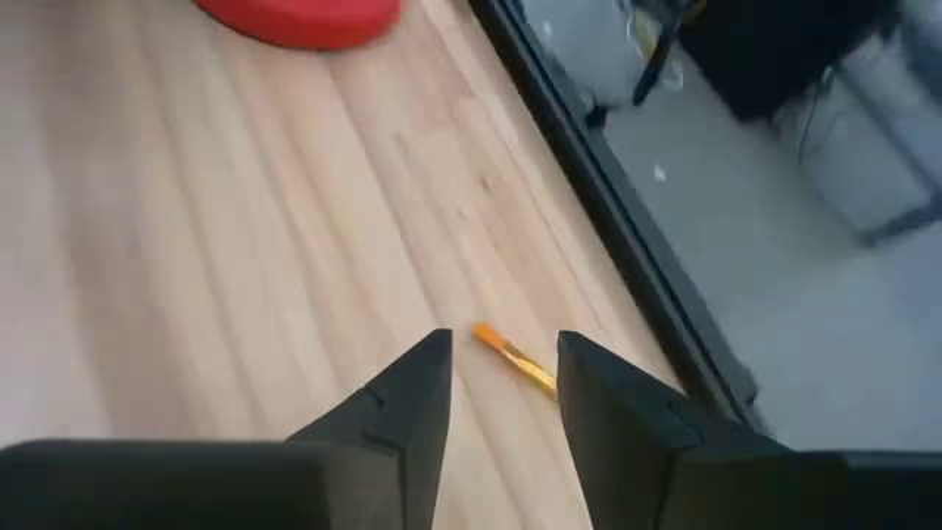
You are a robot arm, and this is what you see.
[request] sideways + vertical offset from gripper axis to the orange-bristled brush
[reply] 0.8 inches right and 3.2 inches down.
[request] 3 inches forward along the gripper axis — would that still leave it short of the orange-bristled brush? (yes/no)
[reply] Yes.
